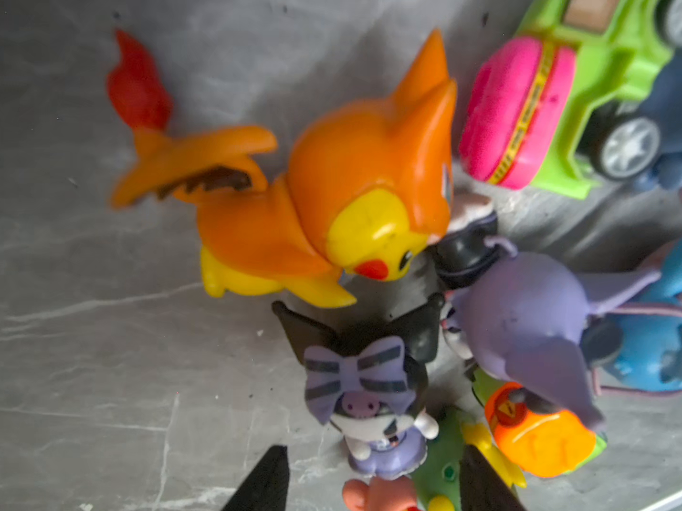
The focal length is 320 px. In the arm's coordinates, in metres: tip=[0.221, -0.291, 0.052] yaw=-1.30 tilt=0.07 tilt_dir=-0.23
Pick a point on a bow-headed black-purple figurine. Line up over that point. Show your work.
Bow-headed black-purple figurine: at (364, 366)
Where the gripper would land: (375, 441)
Error right in the image ≈ -0.002 m
Error up in the image ≈ 0.030 m
Image right, in the arm's axes = (cos(yaw), sin(yaw)) = (cos(-1.30), sin(-1.30)) = (0.267, -0.964)
Image up, in the arm's axes = (-sin(yaw), cos(yaw)) = (0.964, 0.267)
Move = error right · image right + error up · image up = -0.002 · (0.267, -0.964) + 0.030 · (0.964, 0.267) = (0.028, 0.010) m
Target = tip + move = (0.221, -0.291) + (0.028, 0.010) = (0.249, -0.281) m
Length of the move = √(0.028² + 0.010²) = 0.030 m
Already lined up (within 0.02 m)? 0.030 ≥ 0.02, so no
